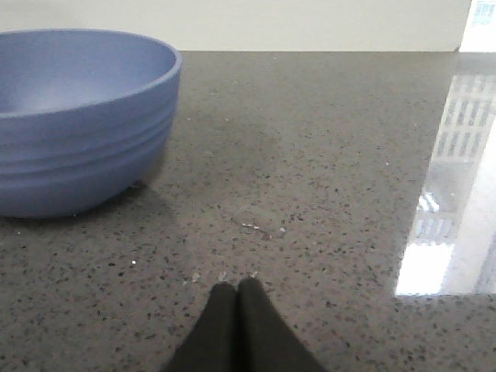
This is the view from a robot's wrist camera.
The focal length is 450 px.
Input: How far should the end effector advance along its axis to be level with the lighter blue ribbed bowl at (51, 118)? Tell me briefly.
Output: 3.0 in.
Input: Side offset from my fingertips to the lighter blue ribbed bowl? Tell me briefly.
Output: Close to 2.8 in to the left.
